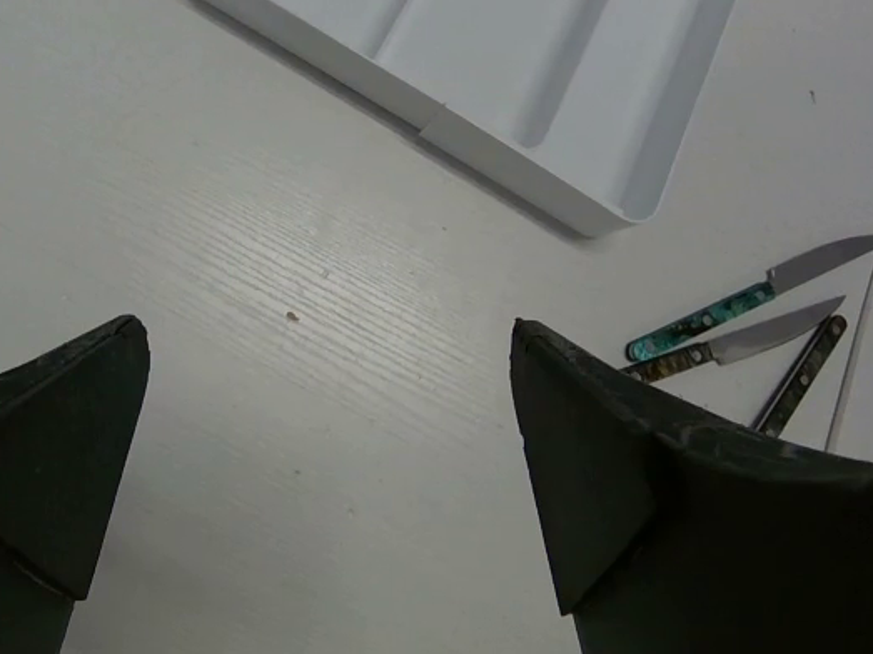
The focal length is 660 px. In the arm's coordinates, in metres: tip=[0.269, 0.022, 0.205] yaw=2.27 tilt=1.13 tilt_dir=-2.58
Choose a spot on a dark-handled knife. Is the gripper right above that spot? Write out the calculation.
Dark-handled knife: pixel (735, 346)
Spot straight below the gripper: (236, 375)
Offset right in the image ≈ 0.307 m
Offset up in the image ≈ 0.022 m
Image right, in the arm's axes = (cos(yaw), sin(yaw)) = (cos(2.27), sin(2.27)) = (-0.644, 0.765)
Image up, in the arm's axes = (-sin(yaw), cos(yaw)) = (-0.765, -0.644)
Move = offset right * image right + offset up * image up = 0.307 * (-0.644, 0.765) + 0.022 * (-0.765, -0.644) = (-0.215, 0.221) m
Goal = tip + move = (0.269, 0.022) + (-0.215, 0.221) = (0.054, 0.243) m
Distance to move = sqrt((-0.215)^2 + 0.221^2) = 0.308 m
Lined up (within 0.02 m)? 0.308 >= 0.02, so no
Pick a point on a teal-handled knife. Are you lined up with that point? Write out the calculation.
Teal-handled knife: pixel (820, 261)
Spot straight below the gripper: (236, 375)
Offset right in the image ≈ 0.384 m
Offset up in the image ≈ 0.079 m
Image right, in the arm's axes = (cos(yaw), sin(yaw)) = (cos(2.27), sin(2.27)) = (-0.644, 0.765)
Image up, in the arm's axes = (-sin(yaw), cos(yaw)) = (-0.765, -0.644)
Move = offset right * image right + offset up * image up = 0.384 * (-0.644, 0.765) + 0.079 * (-0.765, -0.644) = (-0.308, 0.243) m
Goal = tip + move = (0.269, 0.022) + (-0.308, 0.243) = (-0.039, 0.265) m
Distance to move = sqrt((-0.308)^2 + 0.243^2) = 0.392 m
Lined up (within 0.02 m)? 0.392 >= 0.02, so no
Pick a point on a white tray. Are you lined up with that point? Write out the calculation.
White tray: pixel (531, 4)
Spot straight below the gripper: (236, 375)
Offset right in the image ≈ 0.176 m
Offset up in the image ≈ 0.236 m
Image right, in the arm's axes = (cos(yaw), sin(yaw)) = (cos(2.27), sin(2.27)) = (-0.644, 0.765)
Image up, in the arm's axes = (-sin(yaw), cos(yaw)) = (-0.765, -0.644)
Move = offset right * image right + offset up * image up = 0.176 * (-0.644, 0.765) + 0.236 * (-0.765, -0.644) = (-0.294, -0.017) m
Goal = tip + move = (0.269, 0.022) + (-0.294, -0.017) = (-0.025, 0.005) m
Distance to move = sqrt((-0.294)^2 + (-0.017)^2) = 0.294 m
Lined up (within 0.02 m)? 0.294 >= 0.02, so no
